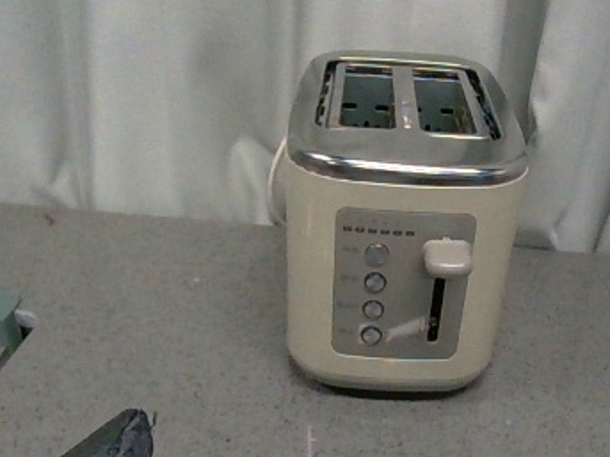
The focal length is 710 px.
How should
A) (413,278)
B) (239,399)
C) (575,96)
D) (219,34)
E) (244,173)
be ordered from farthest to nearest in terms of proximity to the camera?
(244,173) > (219,34) > (575,96) > (239,399) > (413,278)

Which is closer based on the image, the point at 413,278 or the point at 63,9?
the point at 413,278

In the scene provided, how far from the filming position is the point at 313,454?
44.9cm

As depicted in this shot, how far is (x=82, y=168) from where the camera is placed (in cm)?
76.2

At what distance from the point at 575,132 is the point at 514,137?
20.0 centimetres

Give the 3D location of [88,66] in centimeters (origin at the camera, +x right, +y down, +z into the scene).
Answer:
(-20.0, -14.9, 70.1)

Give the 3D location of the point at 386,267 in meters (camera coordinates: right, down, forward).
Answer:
(0.050, 0.024, 0.433)

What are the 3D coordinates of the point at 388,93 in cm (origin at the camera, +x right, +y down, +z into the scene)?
(6.4, -10.1, 54.5)

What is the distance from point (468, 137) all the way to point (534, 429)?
0.20 metres

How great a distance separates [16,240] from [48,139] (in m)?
0.11

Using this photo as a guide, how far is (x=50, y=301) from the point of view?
0.61m

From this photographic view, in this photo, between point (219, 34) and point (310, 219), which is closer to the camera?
point (310, 219)

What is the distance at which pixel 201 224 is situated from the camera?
737 mm

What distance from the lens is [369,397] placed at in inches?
19.62

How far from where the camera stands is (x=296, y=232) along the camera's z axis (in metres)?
0.45

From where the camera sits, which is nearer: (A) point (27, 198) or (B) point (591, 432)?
(B) point (591, 432)

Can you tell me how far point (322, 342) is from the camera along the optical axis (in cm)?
47.3

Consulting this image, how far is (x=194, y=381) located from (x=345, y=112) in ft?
0.75

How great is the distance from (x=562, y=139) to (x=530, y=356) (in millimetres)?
200

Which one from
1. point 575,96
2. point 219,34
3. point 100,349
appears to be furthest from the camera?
point 219,34

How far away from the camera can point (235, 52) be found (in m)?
0.67

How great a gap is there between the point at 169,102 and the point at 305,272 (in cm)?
30.1

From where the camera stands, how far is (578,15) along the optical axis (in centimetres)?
56.9
